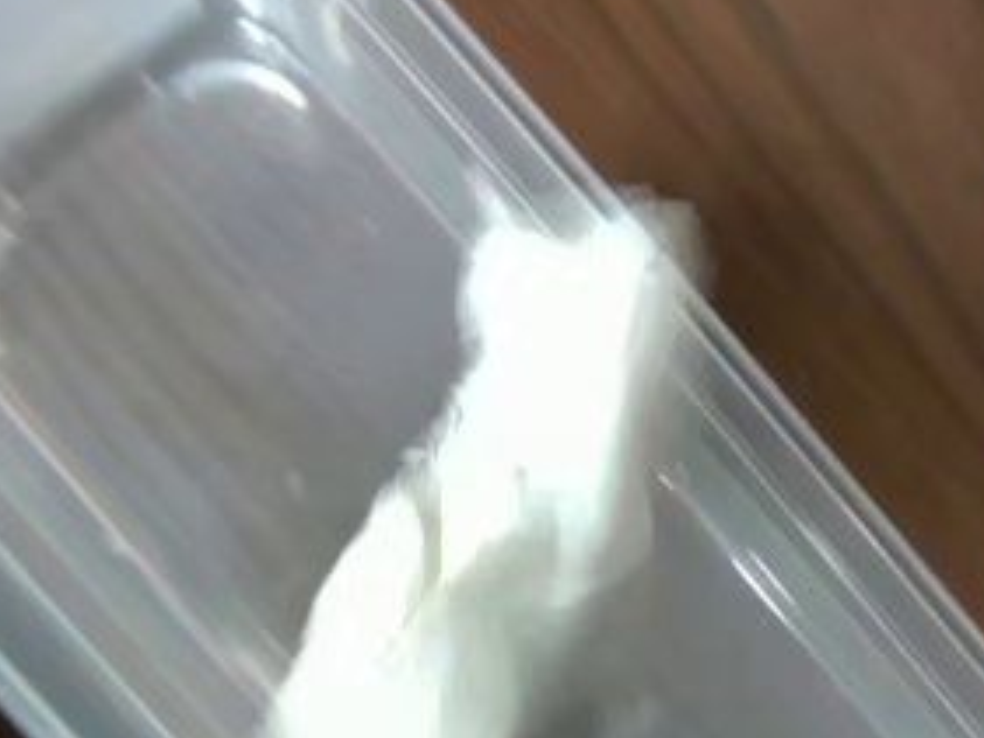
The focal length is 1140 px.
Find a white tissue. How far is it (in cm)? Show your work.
Location: (499, 543)
Endpoints: (369, 511), (601, 601)
Size in pixels = √((601 − 369)² + (601 − 511)²) = 249 px
Actual size ≈ 6.4 cm
Distance from the camera = focal length × actual size ÷ size in pixels = 1140 × 6.4 ÷ 249 = 29.3 cm
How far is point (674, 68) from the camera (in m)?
0.308
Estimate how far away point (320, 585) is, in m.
0.292
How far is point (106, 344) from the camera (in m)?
0.288
